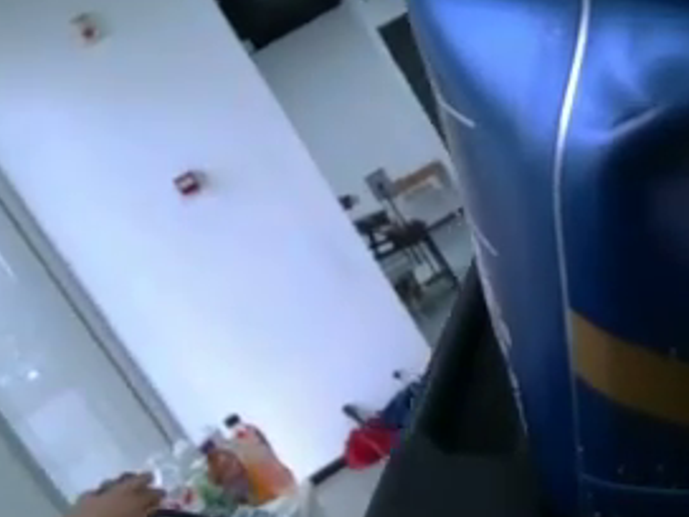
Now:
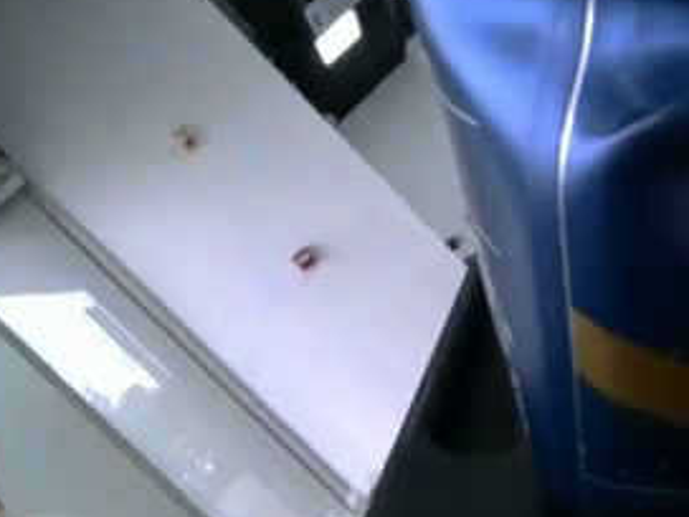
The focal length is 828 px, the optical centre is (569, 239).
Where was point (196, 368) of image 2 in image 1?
[40, 272]
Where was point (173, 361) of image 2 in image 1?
[17, 258]
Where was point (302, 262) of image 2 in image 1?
[184, 186]
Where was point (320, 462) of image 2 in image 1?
[158, 401]
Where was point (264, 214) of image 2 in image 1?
[154, 127]
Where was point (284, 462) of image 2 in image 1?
[116, 390]
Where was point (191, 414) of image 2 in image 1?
[22, 319]
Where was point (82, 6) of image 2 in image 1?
out of view
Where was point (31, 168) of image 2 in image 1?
out of view
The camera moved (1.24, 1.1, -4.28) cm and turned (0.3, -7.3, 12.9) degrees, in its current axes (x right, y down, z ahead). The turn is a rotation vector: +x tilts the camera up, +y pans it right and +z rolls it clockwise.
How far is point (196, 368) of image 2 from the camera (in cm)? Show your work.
Same point in image 1: (40, 272)
Lens distortion: small
Without the rotation = (40, 272) rotated by (-0.3, 7.3, -12.9) degrees = (196, 372)
Disparity in y = 372 - 368 = 4 px, too small to triangulate
Depth ≈ 354.8 cm
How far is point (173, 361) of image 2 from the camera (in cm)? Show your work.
Same point in image 1: (17, 258)
Lens distortion: small
Without the rotation = (17, 258) rotated by (-0.3, 7.3, -12.9) degrees = (174, 364)
Disparity in y = 364 - 361 = 3 px, too small to triangulate
Depth ≈ 348.8 cm
